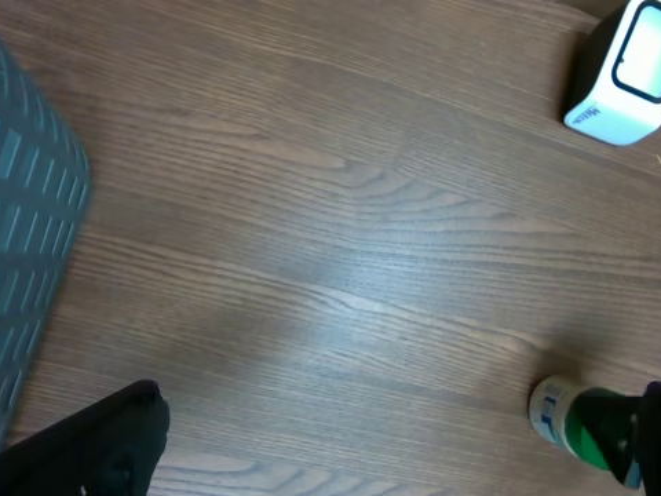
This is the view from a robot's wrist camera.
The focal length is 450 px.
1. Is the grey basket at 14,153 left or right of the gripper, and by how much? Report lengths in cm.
Just about 18.9 centimetres left.
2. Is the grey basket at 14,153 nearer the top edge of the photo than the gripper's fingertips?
Yes.
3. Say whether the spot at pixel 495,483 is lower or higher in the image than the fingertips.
In the image, the spot at pixel 495,483 appears lower than the fingertips.
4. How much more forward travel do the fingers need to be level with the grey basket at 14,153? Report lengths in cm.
15.3 centimetres ahead.
